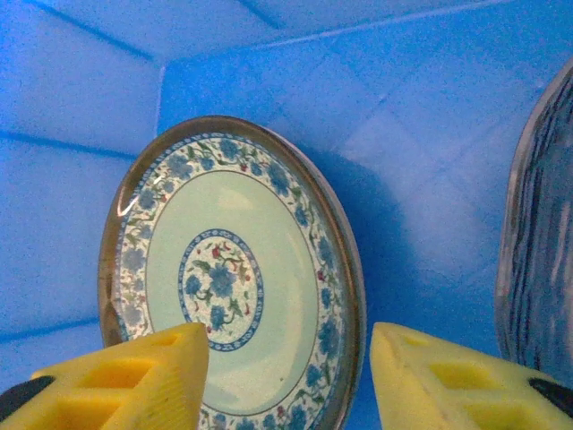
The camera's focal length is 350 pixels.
> Looking at the wrist feed, should the fingers be moved up or down to point at the bright blue plastic bin at <430, 133>?
up
> How far does the hand have to reach forward to get level with the bright blue plastic bin at <430, 133>? Report lengths in cm.
5.7 centimetres
> Relative to where the hand is now, is the bright blue plastic bin at <430, 133> left or right?
right
> How far ahead of your fingertips is the pale floral plate at <224, 287>, counting only the way the gripper faces? Report lengths in cm.
5.4 centimetres
> how far is the pale floral plate at <224, 287> off the gripper centerline, left or right? Report lengths in cm.
2.8 centimetres to the left
